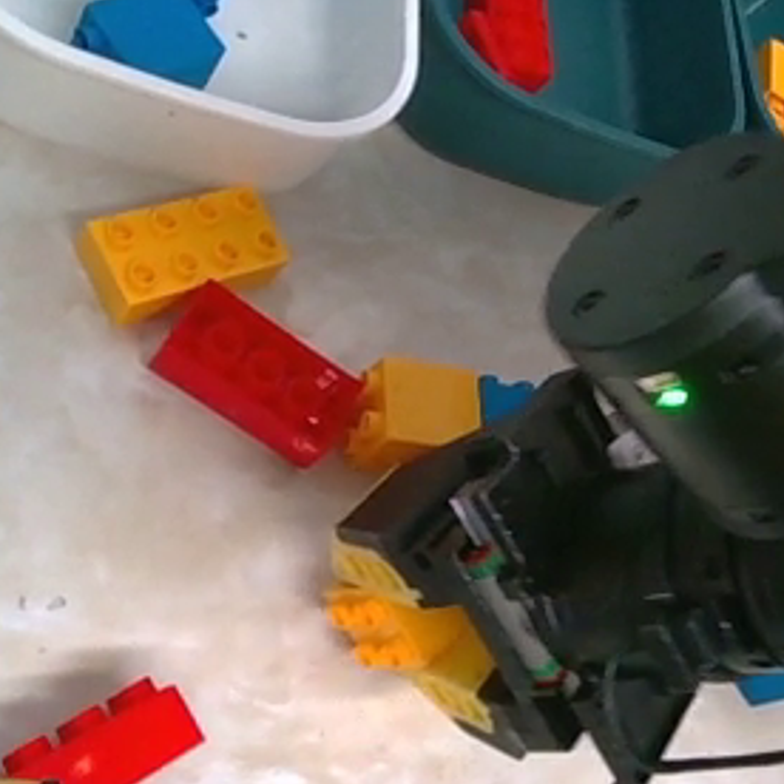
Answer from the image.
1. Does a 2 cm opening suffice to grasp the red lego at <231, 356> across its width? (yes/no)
No
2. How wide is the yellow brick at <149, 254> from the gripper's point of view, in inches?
It's about 1.2 in across.
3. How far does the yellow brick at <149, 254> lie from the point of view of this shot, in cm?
Roughly 37.0 cm from the viewpoint.
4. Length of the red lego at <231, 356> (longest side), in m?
It comes to about 0.066 m.
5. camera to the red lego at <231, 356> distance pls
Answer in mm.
Estimated at 370 mm.
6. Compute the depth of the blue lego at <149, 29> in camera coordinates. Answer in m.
The camera is 0.381 m from the blue lego at <149, 29>.
